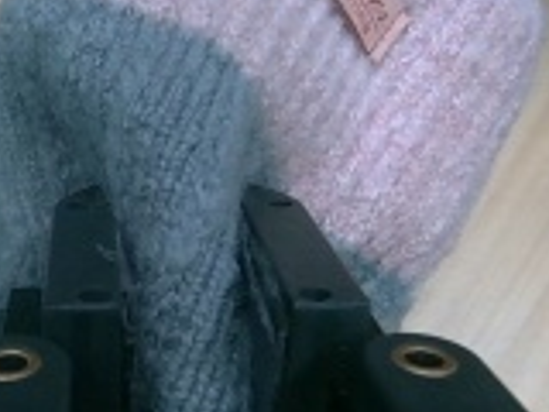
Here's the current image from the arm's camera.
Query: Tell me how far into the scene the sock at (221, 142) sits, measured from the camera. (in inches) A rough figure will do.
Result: 4 in.
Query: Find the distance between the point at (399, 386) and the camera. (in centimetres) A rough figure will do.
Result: Roughly 7 cm.
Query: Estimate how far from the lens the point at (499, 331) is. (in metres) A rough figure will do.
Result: Depth: 0.28 m.
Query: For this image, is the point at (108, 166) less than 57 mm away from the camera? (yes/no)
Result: no
